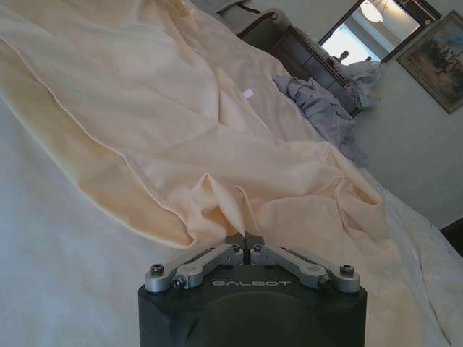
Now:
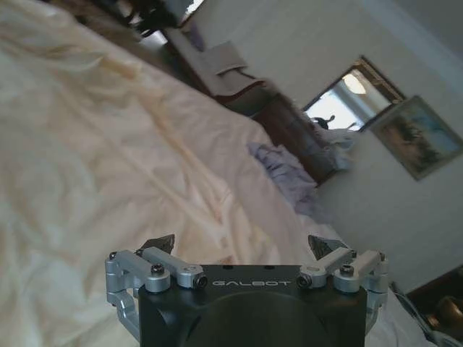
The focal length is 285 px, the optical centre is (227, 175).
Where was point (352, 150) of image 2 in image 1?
[376, 84]
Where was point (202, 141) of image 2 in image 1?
[229, 70]
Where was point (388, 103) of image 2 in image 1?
[417, 26]
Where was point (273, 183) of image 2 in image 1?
[310, 123]
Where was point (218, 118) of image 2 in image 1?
[238, 48]
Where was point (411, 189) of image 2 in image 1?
[442, 123]
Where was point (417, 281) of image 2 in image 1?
[446, 219]
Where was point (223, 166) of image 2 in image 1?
[259, 102]
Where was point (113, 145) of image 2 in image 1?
[111, 61]
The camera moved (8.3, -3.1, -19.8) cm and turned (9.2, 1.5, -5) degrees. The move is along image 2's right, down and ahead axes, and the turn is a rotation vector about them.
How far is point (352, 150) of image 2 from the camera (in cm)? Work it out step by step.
Match in image 1: (376, 84)
Lens distortion: small
Corrected for the turn = (376, 84) rotated by (-9.2, -1.5, 5) degrees = (367, 145)
Parallax in x = 367 - 352 = 15 px
Pixels from centre = 367 - 227 = 140 px
Depth = (focal length * move right - pixels from centre * move ahead) / parallax = (285 * 8.3 - 140 * (-19.8)) / 15 = (2365.5 - (-2772)) / 15 = 5137.5 / 15 = 342.5 cm
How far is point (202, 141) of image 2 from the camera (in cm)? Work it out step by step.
Match in image 1: (229, 70)
Lens distortion: small
Corrected for the turn = (229, 70) rotated by (-9.2, -1.5, 5) degrees = (228, 120)
Parallax in x = 228 - 202 = 26 px
Pixels from centre = 228 - 227 = 1 px
Depth = (focal length * move right - pixels from centre * move ahead) / parallax = (285 * 8.3 - 1 * (-19.8)) / 26 = (2365.5 - (-19.8)) / 26 = 2385.3 / 26 = 91.7 cm
